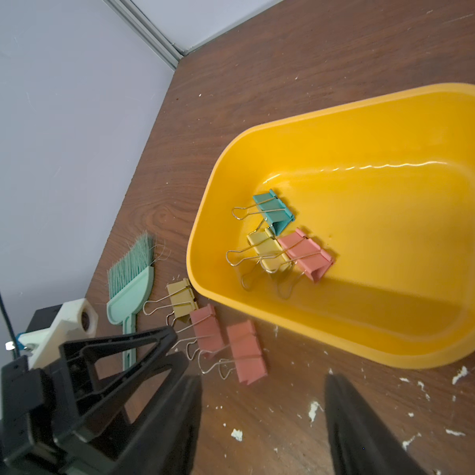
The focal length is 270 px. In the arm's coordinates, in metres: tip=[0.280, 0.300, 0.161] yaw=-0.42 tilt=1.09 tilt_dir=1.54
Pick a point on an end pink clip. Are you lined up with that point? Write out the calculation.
End pink clip: pixel (246, 351)
Spot straight below the gripper: (366, 394)
Error right in the image ≈ -0.105 m
Error up in the image ≈ 0.034 m
Image right, in the arm's axes = (cos(yaw), sin(yaw)) = (cos(-0.42), sin(-0.42)) = (0.913, -0.408)
Image up, in the arm's axes = (-sin(yaw), cos(yaw)) = (0.408, 0.913)
Move = error right · image right + error up · image up = -0.105 · (0.913, -0.408) + 0.034 · (0.408, 0.913) = (-0.082, 0.074) m
Goal = tip + move = (0.280, 0.300) + (-0.082, 0.074) = (0.198, 0.374) m
Length of the move = √((-0.082)² + 0.074²) = 0.110 m
Lined up (within 0.02 m)? 0.110 ≥ 0.02, so no
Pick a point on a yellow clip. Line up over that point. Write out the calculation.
Yellow clip: pixel (182, 299)
Spot straight below the gripper: (366, 394)
Error right in the image ≈ -0.205 m
Error up in the image ≈ 0.099 m
Image right, in the arm's axes = (cos(yaw), sin(yaw)) = (cos(-0.42), sin(-0.42)) = (0.913, -0.408)
Image up, in the arm's axes = (-sin(yaw), cos(yaw)) = (0.408, 0.913)
Move = error right · image right + error up · image up = -0.205 · (0.913, -0.408) + 0.099 · (0.408, 0.913) = (-0.147, 0.174) m
Goal = tip + move = (0.280, 0.300) + (-0.147, 0.174) = (0.133, 0.474) m
Length of the move = √((-0.147)² + 0.174²) = 0.228 m
Lined up already (within 0.02 m)? 0.228 ≥ 0.02, so no
